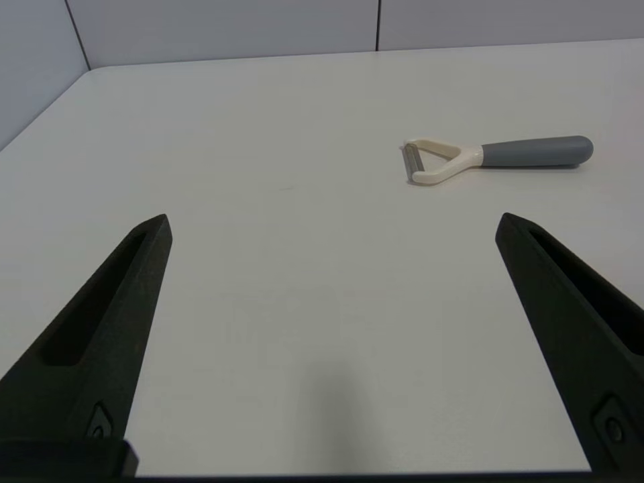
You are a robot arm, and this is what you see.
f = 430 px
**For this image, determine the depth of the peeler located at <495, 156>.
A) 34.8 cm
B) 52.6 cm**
A)

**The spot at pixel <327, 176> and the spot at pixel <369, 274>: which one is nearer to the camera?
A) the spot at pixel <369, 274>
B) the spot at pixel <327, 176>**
A)

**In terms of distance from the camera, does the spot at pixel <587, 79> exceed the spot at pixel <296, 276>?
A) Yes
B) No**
A)

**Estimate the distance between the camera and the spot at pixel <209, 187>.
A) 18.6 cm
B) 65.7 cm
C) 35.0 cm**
C)

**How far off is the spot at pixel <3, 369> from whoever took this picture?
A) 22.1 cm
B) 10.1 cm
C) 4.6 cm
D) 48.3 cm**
A)

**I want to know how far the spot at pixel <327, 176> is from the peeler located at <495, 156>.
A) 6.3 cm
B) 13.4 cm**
B)

